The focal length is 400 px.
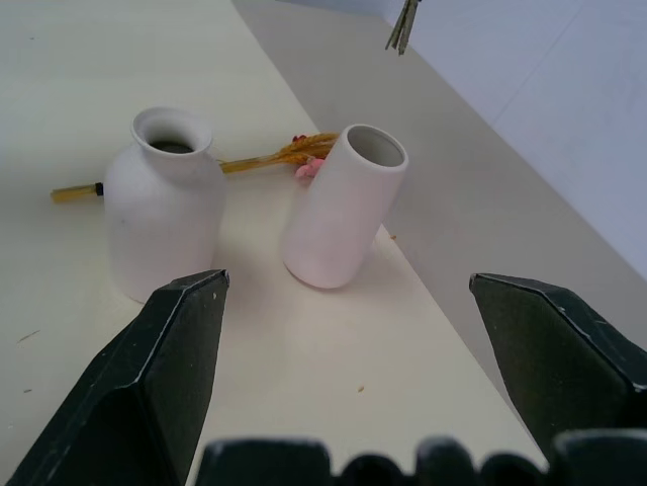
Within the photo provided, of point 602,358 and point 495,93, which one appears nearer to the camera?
point 602,358

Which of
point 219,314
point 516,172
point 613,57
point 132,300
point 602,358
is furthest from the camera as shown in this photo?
point 516,172

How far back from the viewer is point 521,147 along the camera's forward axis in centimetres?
70.4

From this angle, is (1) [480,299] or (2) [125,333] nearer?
(2) [125,333]

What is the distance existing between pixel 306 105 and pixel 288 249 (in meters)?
0.297

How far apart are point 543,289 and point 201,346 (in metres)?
0.069

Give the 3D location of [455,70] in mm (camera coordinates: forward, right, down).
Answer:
(784, 271, -339)

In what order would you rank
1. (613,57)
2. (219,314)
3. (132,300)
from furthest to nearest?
1. (613,57)
2. (132,300)
3. (219,314)

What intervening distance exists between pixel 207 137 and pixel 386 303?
245 millimetres

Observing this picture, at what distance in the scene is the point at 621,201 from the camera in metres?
0.591

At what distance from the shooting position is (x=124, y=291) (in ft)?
0.990

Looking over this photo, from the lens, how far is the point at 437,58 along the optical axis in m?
0.814

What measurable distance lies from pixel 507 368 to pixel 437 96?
0.802 m

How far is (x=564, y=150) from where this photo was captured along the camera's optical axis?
64.5 centimetres

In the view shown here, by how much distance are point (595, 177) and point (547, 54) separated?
21.6 cm

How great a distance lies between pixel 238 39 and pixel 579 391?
0.689 metres

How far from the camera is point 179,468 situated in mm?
67

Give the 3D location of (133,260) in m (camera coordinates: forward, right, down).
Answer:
(0.269, -0.125, 0.013)

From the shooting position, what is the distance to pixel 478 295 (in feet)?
0.332

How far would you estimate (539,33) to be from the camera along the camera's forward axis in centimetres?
64.7

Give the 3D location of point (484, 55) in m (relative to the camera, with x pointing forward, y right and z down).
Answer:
(0.730, 0.307, -0.345)

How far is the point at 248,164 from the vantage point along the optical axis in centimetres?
42.5
